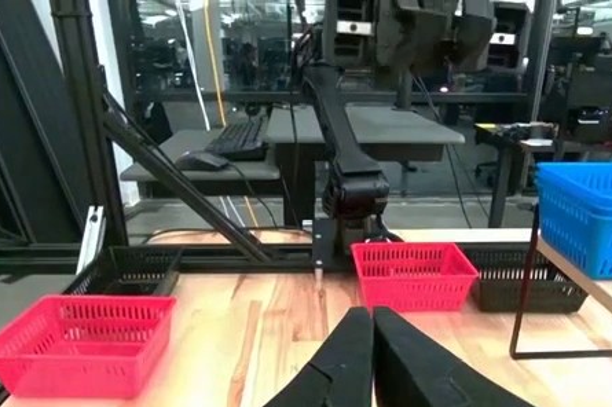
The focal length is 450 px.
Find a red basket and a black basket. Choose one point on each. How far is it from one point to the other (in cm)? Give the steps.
Red basket: at (403, 261), depth ≈ 65.9 cm
Black basket: at (557, 296), depth ≈ 59.1 cm
Difference in the image plane ≈ 19.9 cm
Depth difference = 65.9 − 59.1 = 6.8 cm
Distance = √(difference in the image plane² + depth difference²) = √(19.9² + 6.8²) = 21.0 cm
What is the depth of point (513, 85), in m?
3.933
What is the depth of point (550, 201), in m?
0.423
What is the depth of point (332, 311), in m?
0.604
